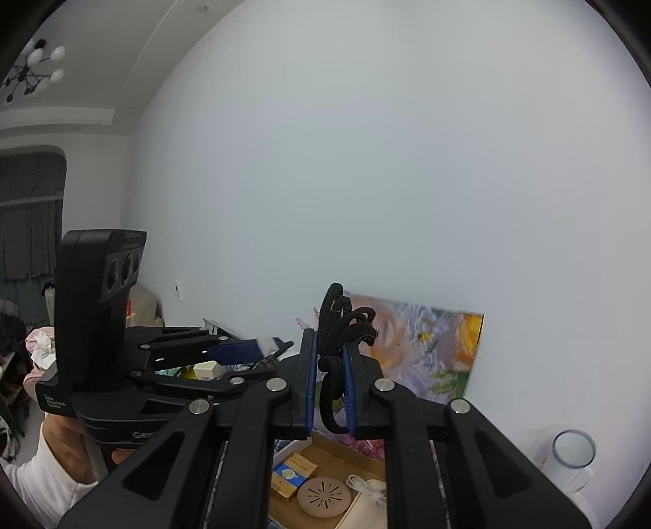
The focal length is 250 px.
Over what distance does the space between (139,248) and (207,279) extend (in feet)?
2.547

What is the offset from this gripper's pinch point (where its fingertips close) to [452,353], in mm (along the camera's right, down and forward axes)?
(200, 91, 212)

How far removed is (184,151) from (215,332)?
0.858 m

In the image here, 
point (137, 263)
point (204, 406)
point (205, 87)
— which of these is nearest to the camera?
point (204, 406)

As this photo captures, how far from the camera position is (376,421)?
0.218 ft

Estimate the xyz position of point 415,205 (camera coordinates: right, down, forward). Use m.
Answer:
(0.165, -0.120, 0.423)

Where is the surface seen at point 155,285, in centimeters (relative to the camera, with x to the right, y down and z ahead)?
(-100.4, 8.1, 124.6)

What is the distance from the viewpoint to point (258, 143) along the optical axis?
646 millimetres

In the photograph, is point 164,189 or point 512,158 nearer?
point 512,158

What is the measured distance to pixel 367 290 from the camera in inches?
19.14

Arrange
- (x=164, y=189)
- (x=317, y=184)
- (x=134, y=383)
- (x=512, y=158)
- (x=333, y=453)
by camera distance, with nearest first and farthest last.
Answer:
(x=134, y=383) → (x=512, y=158) → (x=333, y=453) → (x=317, y=184) → (x=164, y=189)

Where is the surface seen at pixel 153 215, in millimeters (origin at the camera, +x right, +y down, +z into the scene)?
(-1020, -340, 1216)

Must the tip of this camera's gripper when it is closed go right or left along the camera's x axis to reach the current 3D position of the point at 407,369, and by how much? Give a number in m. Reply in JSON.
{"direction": "right", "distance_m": 0.138}

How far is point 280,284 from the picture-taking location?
0.622 metres

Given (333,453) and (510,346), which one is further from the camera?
(333,453)

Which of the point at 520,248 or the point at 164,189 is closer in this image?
the point at 520,248

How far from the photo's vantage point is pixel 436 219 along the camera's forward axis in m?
0.402

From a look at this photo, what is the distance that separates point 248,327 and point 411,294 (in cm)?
49.6

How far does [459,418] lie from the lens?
5.9cm

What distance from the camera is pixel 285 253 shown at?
1.995ft

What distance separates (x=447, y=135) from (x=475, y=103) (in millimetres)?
97

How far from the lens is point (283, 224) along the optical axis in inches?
23.85

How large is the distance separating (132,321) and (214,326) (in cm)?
27.3

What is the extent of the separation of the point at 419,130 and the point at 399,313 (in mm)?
347

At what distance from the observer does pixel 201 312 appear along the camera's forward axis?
0.899m

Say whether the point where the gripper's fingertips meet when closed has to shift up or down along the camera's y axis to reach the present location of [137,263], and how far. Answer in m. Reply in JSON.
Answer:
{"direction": "up", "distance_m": 0.042}

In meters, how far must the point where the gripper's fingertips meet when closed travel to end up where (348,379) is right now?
0.045
